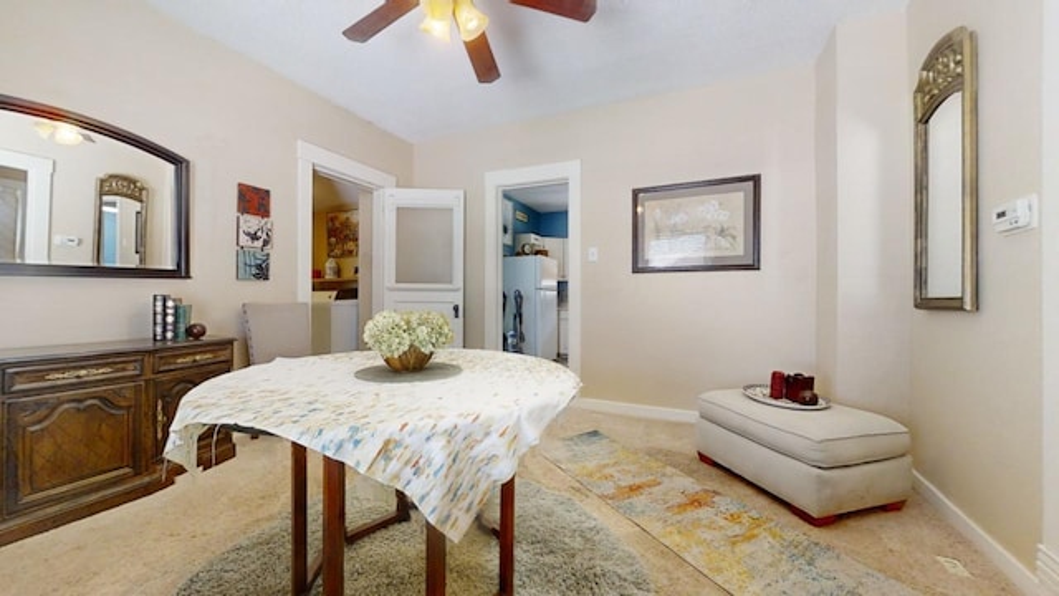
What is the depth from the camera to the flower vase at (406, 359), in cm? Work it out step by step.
Edges: (388, 368), (433, 352)
True size across the line of sight ≈ 14.3 cm
Size in pixels = sqrt((433 - 388)^2 + (368 - 352)^2) = 48 px
Focal length ≈ 400 px
Distance = focal length * true size / size in pixels = 400 * 14.3 / 48 = 119.2 cm
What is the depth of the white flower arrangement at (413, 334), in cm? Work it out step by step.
Edges: (362, 334), (453, 334)
True size across the line of sight ≈ 26.9 cm
Size in pixels = 453 - 362 = 91 px
Distance = focal length * true size / size in pixels = 400 * 26.9 / 91 = 118.2 cm
